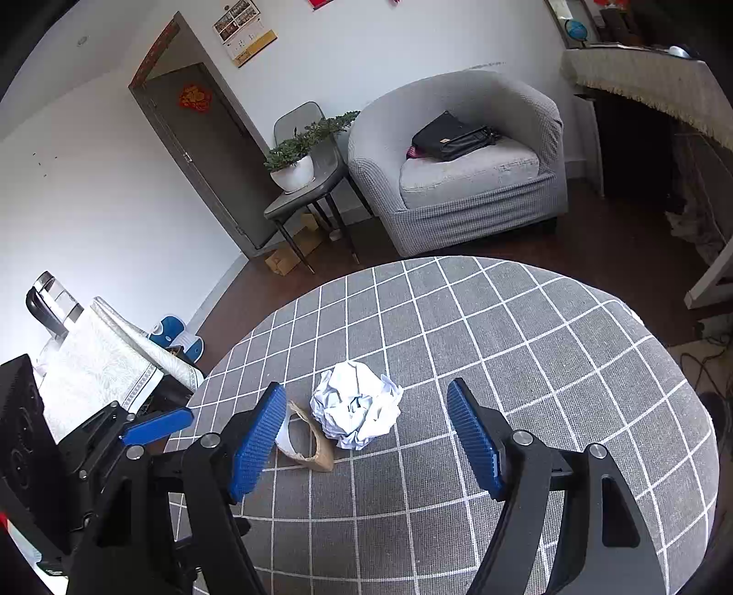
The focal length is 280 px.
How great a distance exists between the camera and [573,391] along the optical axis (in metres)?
0.122

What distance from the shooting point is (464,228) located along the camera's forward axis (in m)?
0.878

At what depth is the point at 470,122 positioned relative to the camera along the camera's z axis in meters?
0.916

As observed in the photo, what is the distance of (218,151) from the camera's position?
1.943 m

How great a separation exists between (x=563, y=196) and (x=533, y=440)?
0.997 meters

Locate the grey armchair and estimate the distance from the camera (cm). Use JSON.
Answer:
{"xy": [457, 159], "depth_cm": 82.6}

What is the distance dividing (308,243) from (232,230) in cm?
95.5

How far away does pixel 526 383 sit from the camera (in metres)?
0.141

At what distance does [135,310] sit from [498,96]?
2.286 m

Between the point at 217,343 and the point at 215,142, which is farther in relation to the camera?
the point at 215,142

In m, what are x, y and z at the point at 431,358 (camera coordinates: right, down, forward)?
(0.045, 0.034, 0.187)

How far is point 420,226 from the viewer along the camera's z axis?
2.953 ft

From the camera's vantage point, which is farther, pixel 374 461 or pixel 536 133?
pixel 536 133

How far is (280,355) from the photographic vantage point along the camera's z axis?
10.48 inches

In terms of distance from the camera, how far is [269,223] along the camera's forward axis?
2.443 m

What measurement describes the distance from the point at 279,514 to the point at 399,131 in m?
1.272

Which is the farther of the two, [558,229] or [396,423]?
[558,229]

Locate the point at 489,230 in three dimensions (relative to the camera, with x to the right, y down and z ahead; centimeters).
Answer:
(41.8, -26.8, 87.0)

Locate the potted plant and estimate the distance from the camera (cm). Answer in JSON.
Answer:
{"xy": [293, 159], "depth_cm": 107.9}
